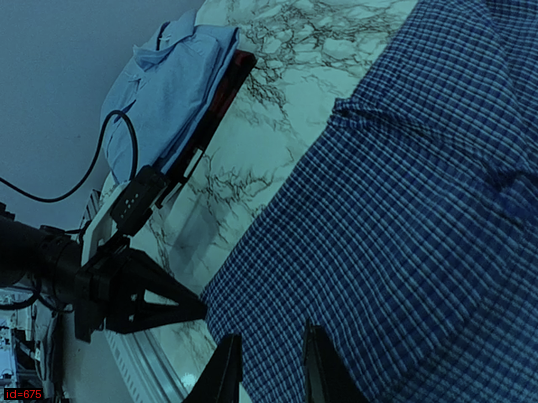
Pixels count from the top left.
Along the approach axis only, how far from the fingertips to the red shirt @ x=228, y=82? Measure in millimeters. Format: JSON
{"value_mm": 275}
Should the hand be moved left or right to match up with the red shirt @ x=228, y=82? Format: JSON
{"value": "left"}
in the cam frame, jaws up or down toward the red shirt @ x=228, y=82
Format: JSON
{"value": "up"}
